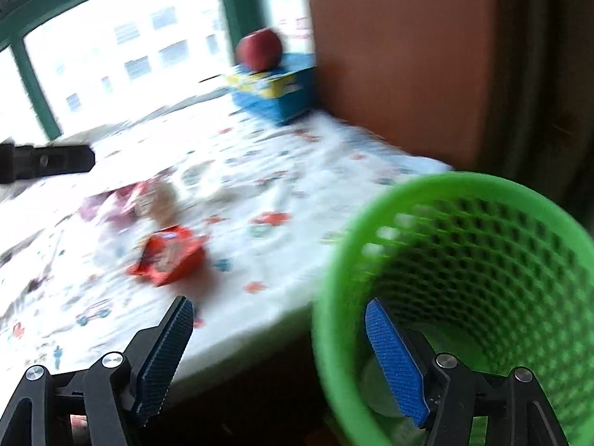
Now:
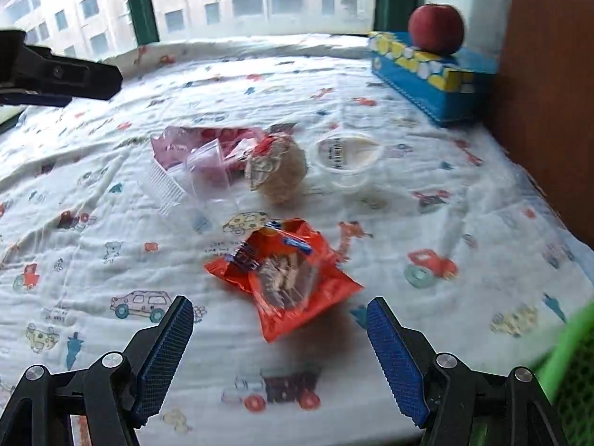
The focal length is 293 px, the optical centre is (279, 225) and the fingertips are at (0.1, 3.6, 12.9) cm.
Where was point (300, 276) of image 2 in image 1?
[173, 254]
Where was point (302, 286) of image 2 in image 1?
[175, 259]
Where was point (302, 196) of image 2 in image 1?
[179, 213]
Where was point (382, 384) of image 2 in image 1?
[241, 300]
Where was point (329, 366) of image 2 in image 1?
[204, 299]
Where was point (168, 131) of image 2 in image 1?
[84, 201]
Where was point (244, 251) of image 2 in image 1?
[144, 254]
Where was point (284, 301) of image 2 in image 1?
[165, 269]
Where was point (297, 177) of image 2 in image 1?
[169, 200]
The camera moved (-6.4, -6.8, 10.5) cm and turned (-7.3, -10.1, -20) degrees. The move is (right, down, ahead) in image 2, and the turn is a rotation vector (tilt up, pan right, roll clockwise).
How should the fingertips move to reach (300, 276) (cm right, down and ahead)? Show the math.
Same point in image 1: (173, 254)
Lens distortion: small
With the camera's turn undone = (173, 254) rotated by (7.3, 10.1, 20) degrees = (230, 189)
Parallax in y = 189 - 276 = -87 px
Pixels from centre = 189 - 225 = -36 px
Depth = (focal length * move down - pixels from centre * move ahead) / parallax = (293 * (-6.8) - (-36) * 10.5) / (-87) = (-1992.4 - (-378)) / (-87) = -1614.4 / (-87) = 18.6 cm
Right of the camera = (x - centre x) * depth / focal length = (300 - 279) * 18.6 / 293 = 1.3 cm
Down from the camera = (y - centre y) * depth / focal length = (276 - 225) * 18.6 / 293 = 3.2 cm
Offset = (right, down, depth) - fingertips = (1.3, 3.2, 18.6) - (0.1, 3.6, 12.9) = (1.2, -0.4, 5.7) cm
Between the fingers? no
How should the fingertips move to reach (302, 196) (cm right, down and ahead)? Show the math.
Same point in image 1: (179, 213)
Lens distortion: too large to triangulate
Depth by eye ≈ 26.5 cm
Right of the camera = (x - centre x) * depth / focal length = (302 - 279) * 26.5 / 293 = 2.1 cm
Down from the camera = (y - centre y) * depth / focal length = (196 - 225) * 26.5 / 293 = -2.6 cm
Offset = (right, down, depth) - fingertips = (2.1, -2.6, 26.5) - (0.1, 3.6, 12.9) = (2.0, -6.2, 13.6) cm
Between the fingers? no
